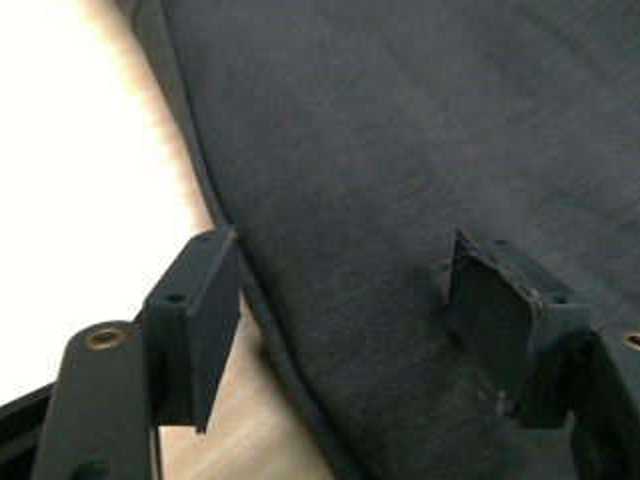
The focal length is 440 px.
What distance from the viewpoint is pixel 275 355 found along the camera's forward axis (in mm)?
99

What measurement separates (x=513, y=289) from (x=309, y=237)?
2.01 inches

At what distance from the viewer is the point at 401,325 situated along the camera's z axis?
0.098 m

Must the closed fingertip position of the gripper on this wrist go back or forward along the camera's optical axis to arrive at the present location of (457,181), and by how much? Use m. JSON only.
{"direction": "forward", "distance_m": 0.023}

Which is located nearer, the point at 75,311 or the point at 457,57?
the point at 75,311

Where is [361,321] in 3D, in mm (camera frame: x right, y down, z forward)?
(9, 18, 99)

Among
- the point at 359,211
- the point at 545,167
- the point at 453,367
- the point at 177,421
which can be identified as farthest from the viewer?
the point at 545,167

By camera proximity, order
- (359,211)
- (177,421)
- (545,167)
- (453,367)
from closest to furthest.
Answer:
1. (177,421)
2. (453,367)
3. (359,211)
4. (545,167)

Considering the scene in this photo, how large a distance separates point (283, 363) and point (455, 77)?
0.426 feet

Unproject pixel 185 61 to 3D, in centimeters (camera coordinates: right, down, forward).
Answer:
(-4.5, -6.0, 14.4)

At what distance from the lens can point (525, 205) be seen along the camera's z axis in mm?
140

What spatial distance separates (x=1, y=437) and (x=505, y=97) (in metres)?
0.179

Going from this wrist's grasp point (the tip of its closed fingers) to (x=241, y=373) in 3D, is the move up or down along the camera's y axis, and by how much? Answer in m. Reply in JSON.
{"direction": "down", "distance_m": 0.023}

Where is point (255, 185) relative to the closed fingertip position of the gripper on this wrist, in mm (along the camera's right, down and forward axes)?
(-25, -22, 3)

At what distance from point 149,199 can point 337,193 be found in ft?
0.198

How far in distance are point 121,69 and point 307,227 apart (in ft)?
0.358

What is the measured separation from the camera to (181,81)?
0.136 meters

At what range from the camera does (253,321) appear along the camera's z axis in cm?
10.7

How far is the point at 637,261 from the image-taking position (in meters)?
0.131

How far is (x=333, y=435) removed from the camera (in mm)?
91

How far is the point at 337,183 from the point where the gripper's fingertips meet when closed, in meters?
0.024

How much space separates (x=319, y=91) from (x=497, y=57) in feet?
0.271

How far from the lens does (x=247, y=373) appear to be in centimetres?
9.9

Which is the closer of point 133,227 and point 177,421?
point 177,421

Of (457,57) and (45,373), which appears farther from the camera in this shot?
(457,57)

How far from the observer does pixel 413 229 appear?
0.118 m

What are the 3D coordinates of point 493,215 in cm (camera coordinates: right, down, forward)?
(5.2, -0.8, 13.2)
